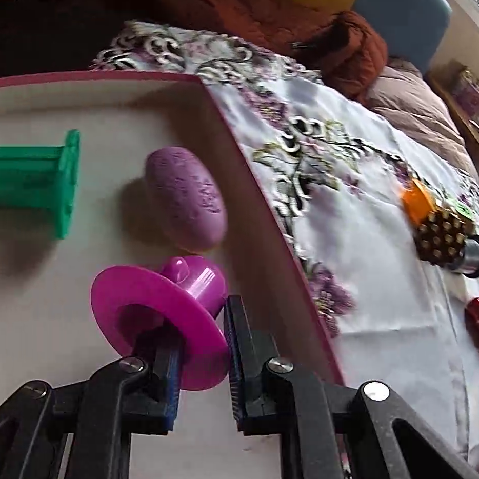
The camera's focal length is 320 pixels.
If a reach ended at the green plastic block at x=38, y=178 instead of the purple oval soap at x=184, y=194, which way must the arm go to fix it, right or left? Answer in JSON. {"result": "right"}
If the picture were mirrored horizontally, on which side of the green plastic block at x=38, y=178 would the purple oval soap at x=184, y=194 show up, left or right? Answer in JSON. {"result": "left"}
